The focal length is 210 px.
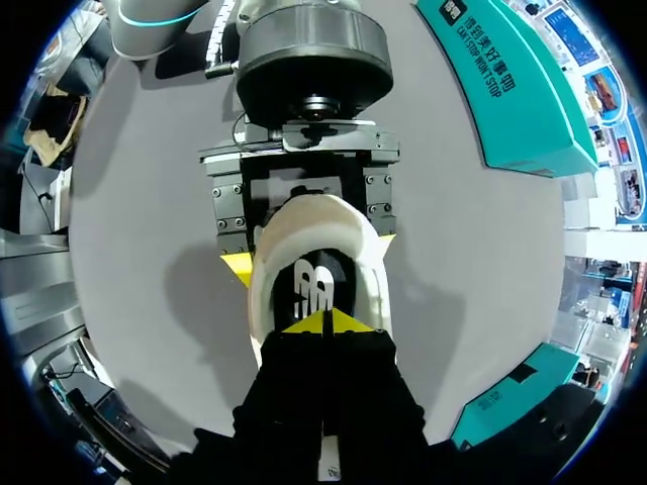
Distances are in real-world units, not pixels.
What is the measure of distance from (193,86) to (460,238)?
0.354 metres

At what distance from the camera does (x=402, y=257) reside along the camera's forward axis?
0.200m

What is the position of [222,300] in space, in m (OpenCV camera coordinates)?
(-0.098, 0.063, 0.176)

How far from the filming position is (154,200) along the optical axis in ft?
0.539

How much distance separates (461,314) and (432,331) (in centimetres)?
4.7

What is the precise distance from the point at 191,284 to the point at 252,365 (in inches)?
4.00

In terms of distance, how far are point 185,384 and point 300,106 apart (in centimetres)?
29.9

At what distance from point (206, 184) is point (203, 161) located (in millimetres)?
69

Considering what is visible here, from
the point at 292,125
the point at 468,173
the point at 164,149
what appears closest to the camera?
the point at 292,125

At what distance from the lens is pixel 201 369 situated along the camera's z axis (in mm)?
171

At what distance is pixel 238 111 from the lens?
0.176 meters

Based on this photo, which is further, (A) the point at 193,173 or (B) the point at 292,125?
(A) the point at 193,173

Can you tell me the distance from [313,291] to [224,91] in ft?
0.716

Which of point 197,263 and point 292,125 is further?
point 197,263

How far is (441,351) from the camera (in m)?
0.211

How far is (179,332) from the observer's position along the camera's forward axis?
168mm

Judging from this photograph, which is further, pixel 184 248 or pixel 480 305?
pixel 480 305

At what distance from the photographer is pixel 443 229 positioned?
207 mm

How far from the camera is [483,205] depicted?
0.217 m

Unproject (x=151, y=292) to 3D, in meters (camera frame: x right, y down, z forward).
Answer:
(-0.188, 0.063, 0.163)

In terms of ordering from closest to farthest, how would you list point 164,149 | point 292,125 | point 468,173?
1. point 292,125
2. point 164,149
3. point 468,173

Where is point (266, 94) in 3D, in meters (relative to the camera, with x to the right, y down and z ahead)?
(-0.025, -0.057, 0.072)

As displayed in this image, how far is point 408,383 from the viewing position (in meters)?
0.205
